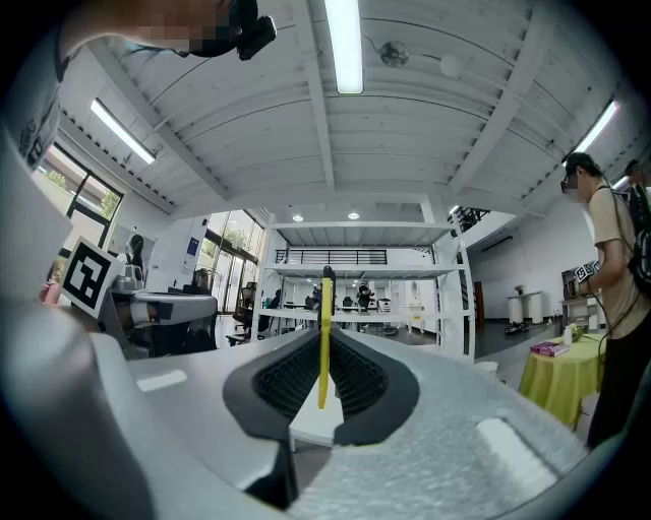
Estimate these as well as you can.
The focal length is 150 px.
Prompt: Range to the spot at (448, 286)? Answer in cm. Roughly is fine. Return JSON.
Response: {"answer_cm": 148}

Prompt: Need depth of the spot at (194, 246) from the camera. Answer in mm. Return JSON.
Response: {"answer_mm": 3487}

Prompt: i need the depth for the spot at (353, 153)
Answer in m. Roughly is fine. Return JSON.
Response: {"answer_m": 1.70}

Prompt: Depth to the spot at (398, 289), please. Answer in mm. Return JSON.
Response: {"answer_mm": 5043}

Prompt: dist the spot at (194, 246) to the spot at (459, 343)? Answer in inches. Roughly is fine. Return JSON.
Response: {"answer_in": 225}

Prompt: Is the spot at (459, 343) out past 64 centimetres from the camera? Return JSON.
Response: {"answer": true}

